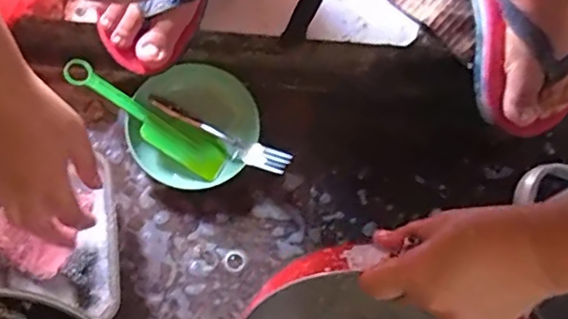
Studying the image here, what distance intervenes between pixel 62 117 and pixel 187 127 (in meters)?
0.228

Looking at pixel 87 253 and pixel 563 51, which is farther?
pixel 563 51

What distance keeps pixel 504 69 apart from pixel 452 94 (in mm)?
78

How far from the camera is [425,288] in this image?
360mm

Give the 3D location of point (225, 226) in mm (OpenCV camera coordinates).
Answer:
(-63, 73, 597)

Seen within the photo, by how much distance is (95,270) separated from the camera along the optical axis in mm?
517

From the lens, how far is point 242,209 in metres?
0.607

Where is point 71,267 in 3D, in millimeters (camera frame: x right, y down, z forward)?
(-201, 102, 503)

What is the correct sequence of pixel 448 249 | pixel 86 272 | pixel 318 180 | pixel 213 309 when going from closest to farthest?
pixel 448 249 → pixel 86 272 → pixel 213 309 → pixel 318 180

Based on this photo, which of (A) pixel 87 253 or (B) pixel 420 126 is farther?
(B) pixel 420 126

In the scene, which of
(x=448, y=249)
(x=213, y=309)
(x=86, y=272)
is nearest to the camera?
(x=448, y=249)

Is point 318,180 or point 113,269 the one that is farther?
point 318,180

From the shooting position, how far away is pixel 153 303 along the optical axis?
0.556m

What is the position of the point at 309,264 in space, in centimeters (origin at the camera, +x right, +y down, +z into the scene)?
(1.8, 8.1, 43.6)

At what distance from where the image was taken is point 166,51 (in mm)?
536

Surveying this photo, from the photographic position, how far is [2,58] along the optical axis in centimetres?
34.7

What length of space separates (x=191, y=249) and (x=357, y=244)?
21.5cm

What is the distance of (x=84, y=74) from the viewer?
1.891 ft

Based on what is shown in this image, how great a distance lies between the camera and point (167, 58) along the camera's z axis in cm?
54.4

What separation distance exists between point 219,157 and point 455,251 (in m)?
0.315

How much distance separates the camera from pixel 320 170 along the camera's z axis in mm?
629

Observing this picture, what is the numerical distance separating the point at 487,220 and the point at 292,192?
0.275 m

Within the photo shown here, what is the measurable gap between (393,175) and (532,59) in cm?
16.5
